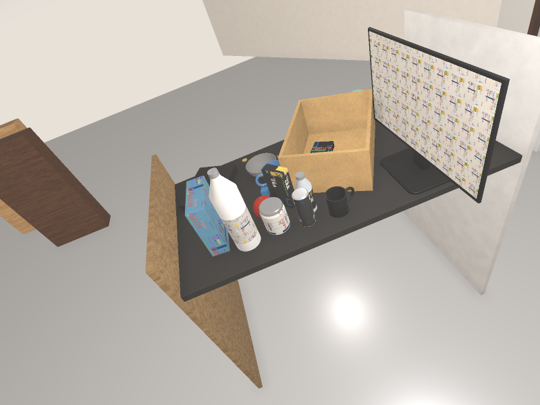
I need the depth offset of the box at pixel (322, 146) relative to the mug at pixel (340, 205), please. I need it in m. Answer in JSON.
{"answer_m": 0.29}
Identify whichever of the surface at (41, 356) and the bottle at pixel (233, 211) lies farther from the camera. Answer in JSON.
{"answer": "surface at (41, 356)"}
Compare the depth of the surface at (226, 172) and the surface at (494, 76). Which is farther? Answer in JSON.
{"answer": "surface at (226, 172)"}
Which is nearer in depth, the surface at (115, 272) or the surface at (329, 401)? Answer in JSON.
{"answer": "surface at (329, 401)"}
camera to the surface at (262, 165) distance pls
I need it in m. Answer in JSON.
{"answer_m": 1.35}
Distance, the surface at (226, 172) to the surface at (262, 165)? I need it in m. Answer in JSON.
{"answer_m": 0.16}
